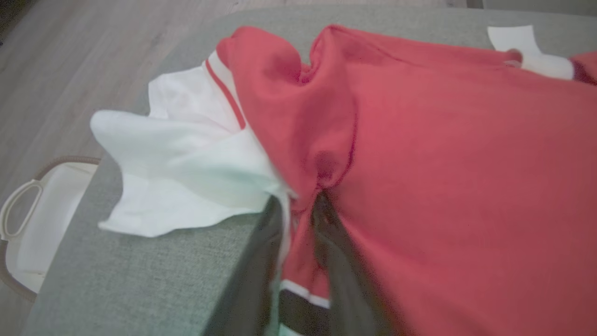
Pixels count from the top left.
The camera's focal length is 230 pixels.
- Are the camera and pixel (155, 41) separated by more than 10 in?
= Yes.
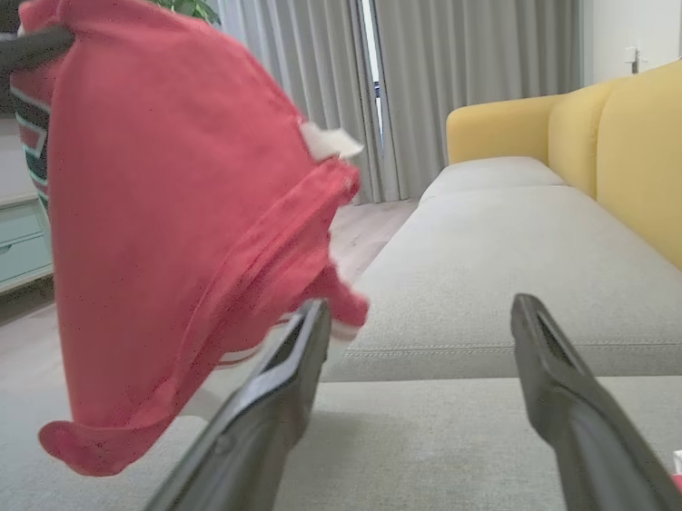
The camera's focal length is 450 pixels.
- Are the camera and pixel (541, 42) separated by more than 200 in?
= No.
